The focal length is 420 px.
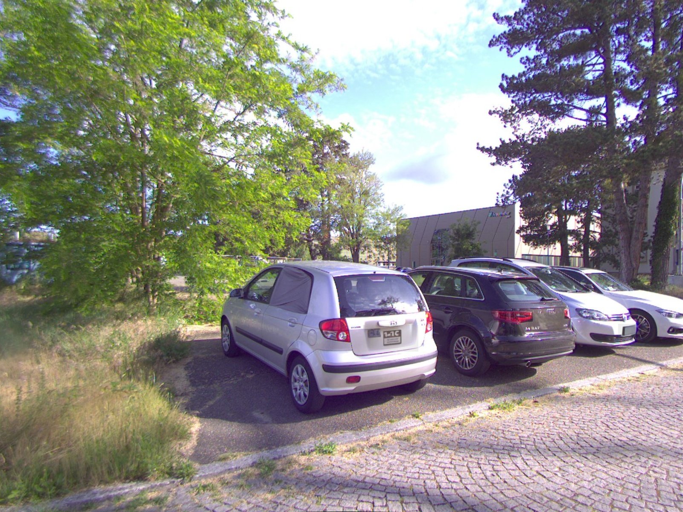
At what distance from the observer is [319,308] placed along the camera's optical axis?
423cm

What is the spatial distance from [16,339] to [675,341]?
12031 mm

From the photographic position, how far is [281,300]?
15.9 feet

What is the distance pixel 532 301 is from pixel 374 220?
149 feet

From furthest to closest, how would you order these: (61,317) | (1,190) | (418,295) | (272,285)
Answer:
1. (61,317)
2. (1,190)
3. (272,285)
4. (418,295)

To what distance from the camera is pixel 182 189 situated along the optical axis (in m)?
6.68

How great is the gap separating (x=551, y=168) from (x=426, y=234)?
51.0m

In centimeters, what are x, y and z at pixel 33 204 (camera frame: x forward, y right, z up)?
(646, -464, 74)

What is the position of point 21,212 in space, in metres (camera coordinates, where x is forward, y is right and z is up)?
(6.27, -4.69, 0.62)

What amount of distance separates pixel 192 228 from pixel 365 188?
41.1m

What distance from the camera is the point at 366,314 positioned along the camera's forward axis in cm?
426

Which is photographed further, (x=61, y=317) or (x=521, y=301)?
(x=61, y=317)

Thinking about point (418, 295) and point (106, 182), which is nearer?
point (418, 295)

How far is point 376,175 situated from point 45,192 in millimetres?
42870

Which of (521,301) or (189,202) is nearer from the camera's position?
(521,301)

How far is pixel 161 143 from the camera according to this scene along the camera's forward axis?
5.47 metres

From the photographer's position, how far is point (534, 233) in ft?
151

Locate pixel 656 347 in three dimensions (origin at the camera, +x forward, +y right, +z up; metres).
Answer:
(7.88, 6.03, -1.68)

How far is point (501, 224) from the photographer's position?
6083 centimetres

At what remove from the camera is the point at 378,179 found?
157 feet

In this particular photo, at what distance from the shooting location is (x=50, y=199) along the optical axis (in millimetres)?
6469

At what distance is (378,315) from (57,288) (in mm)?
4800

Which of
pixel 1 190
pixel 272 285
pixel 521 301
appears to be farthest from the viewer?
pixel 1 190
